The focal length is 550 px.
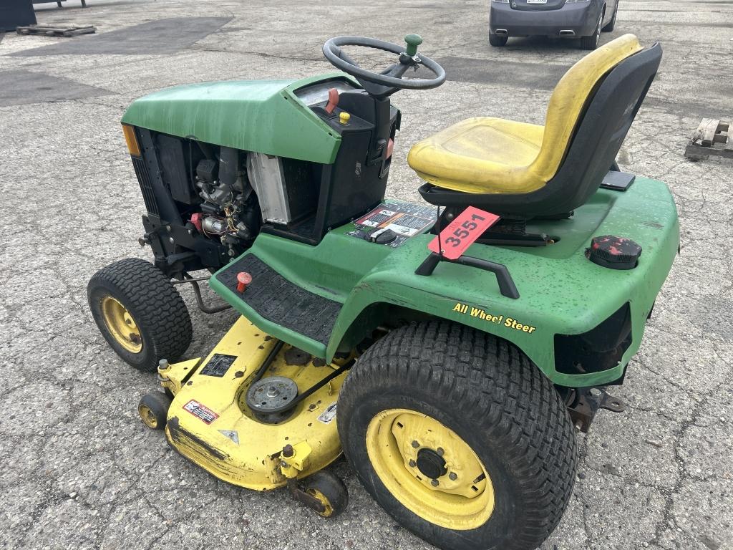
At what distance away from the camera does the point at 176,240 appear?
2.88 m

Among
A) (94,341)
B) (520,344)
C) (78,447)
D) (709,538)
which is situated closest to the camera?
(520,344)

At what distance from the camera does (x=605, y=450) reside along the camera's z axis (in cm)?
221

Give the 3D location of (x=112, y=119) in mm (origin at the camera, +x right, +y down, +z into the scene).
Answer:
(-2940, -1791, 6410)

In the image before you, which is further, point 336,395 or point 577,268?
point 336,395

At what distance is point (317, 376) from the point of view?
2.28 m

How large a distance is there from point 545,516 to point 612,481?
70 centimetres

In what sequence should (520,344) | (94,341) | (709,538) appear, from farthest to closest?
(94,341) > (709,538) > (520,344)

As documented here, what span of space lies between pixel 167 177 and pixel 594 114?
198 centimetres

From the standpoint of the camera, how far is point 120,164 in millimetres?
5215

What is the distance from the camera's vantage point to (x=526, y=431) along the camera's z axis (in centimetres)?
148

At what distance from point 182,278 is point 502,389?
6.50 feet

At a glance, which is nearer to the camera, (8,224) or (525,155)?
(525,155)

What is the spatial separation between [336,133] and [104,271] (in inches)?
51.2

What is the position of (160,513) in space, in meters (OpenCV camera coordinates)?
(-0.73, 0.85, 1.98)

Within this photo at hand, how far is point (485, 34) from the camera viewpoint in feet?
35.1

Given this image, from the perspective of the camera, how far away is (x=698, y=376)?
2559 millimetres

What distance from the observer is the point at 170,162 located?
2.64 m

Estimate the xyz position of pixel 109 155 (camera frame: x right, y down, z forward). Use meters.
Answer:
(-2.52, -1.17, 5.43)

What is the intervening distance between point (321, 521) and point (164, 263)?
1532 millimetres

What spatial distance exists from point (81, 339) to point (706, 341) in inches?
126

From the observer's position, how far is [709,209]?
405cm
